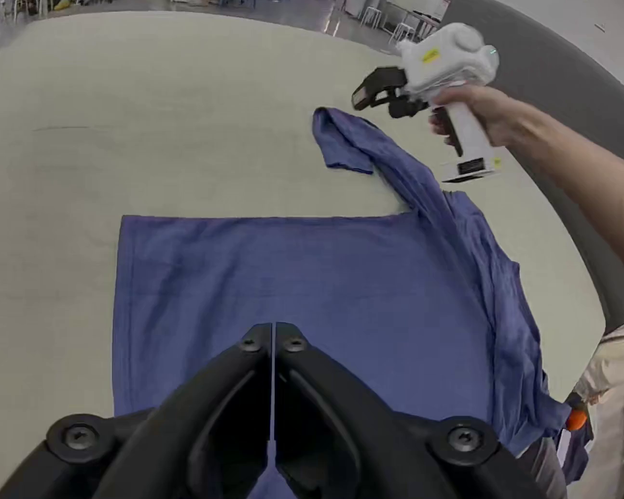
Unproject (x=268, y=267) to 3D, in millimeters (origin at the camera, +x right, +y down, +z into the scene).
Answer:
(-45, 19, 286)

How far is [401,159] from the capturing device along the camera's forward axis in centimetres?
44.1

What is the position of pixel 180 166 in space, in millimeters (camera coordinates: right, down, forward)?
(-172, -107, 319)

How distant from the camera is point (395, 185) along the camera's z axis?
0.438 m

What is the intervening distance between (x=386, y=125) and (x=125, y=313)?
1.978 ft

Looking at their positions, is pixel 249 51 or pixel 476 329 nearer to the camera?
pixel 476 329

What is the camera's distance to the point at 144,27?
0.563 m

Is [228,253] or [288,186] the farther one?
[288,186]

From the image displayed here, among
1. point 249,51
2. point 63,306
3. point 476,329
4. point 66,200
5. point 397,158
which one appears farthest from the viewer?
point 249,51

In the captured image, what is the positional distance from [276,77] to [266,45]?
0.863ft

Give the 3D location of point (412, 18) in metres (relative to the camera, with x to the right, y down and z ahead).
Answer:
(2.600, -5.107, 4.566)

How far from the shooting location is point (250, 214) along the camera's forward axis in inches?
12.48

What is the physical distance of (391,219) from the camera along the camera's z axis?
15.16 inches

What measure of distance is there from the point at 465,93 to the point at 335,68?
543 mm

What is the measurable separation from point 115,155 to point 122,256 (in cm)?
16.2

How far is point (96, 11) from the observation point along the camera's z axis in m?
1.761

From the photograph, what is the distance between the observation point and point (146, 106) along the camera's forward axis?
14.18 inches

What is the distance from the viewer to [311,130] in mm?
459

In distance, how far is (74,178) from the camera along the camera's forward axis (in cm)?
24.8

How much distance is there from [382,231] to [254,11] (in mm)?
4472

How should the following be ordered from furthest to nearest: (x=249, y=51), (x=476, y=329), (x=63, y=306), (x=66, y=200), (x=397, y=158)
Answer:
(x=249, y=51) > (x=397, y=158) > (x=476, y=329) > (x=66, y=200) > (x=63, y=306)

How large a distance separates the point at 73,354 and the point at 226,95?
484 mm

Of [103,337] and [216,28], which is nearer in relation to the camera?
[103,337]
